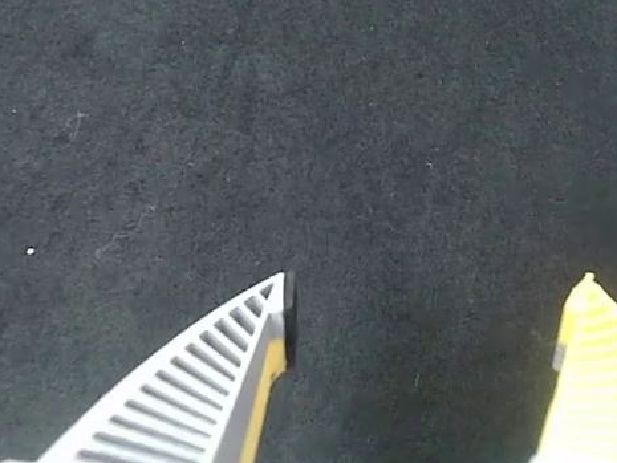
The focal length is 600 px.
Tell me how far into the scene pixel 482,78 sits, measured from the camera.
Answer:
25.0 centimeters
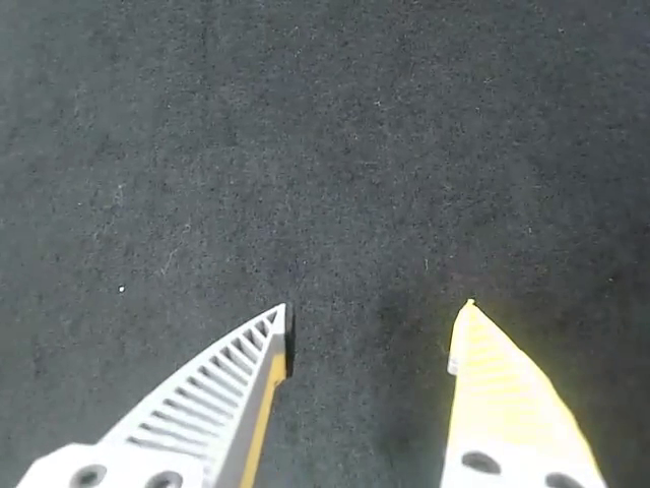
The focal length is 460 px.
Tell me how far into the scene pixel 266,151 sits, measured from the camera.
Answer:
22.7 centimeters
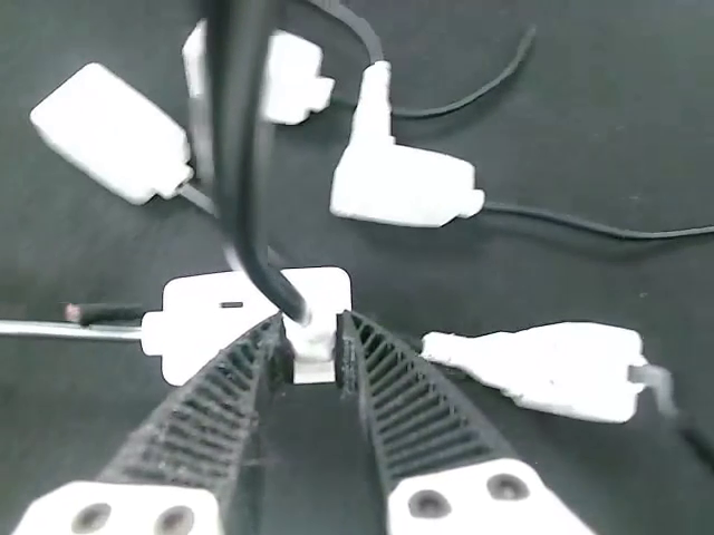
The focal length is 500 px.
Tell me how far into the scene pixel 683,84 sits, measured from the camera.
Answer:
23.9 centimeters
